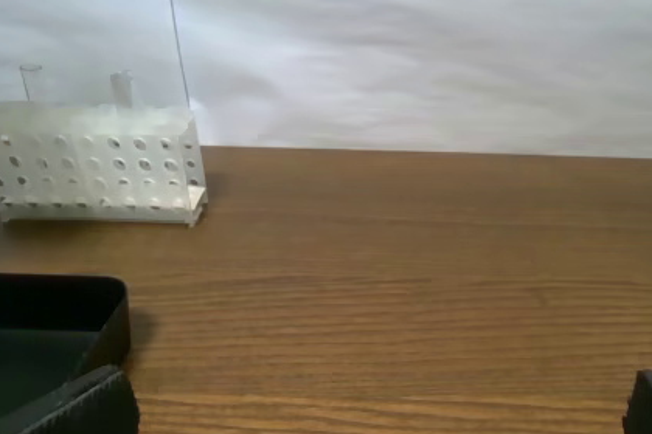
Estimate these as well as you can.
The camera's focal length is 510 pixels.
Along the tool axis, the rack at (86, 168) sits beyond the tool tip by 0.345 m.
Along the tool axis, the tray at (11, 304) sits beyond the tool tip by 0.196 m.
The side-to-side move that centers the gripper on the rack at (86, 168) is 0.265 m to the left.
Laterally, the tray at (11, 304) lies away from the gripper tips by 0.247 m to the left.
